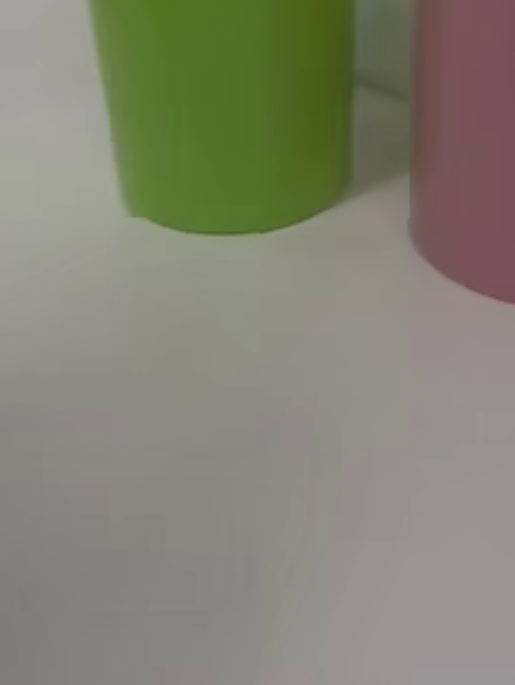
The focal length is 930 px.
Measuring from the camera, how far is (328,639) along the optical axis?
33.9 centimetres

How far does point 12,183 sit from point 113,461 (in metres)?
0.262

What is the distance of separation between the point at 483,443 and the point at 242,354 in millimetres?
120

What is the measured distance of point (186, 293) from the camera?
49.2cm

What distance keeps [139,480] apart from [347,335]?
130 millimetres

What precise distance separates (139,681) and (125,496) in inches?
3.22

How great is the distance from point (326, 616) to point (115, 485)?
0.104 metres

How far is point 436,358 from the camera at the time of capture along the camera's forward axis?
1.461 feet

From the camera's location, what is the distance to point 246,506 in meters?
0.384

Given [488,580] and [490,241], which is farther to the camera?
[490,241]

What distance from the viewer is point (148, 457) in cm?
40.7

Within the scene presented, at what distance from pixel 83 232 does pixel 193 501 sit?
0.218 metres

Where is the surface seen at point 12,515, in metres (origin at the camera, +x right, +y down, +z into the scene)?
(-0.101, 0.070, 0.385)

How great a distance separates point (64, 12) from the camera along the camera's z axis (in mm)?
831

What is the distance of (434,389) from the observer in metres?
0.430

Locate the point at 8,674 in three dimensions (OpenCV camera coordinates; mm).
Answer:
(-87, 115, 332)

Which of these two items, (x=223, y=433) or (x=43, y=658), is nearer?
(x=43, y=658)

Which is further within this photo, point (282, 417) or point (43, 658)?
point (282, 417)

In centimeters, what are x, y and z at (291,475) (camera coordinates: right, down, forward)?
(1.4, 5.5, 39.6)

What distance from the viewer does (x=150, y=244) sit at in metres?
0.529

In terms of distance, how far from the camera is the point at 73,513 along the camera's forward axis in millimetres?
385
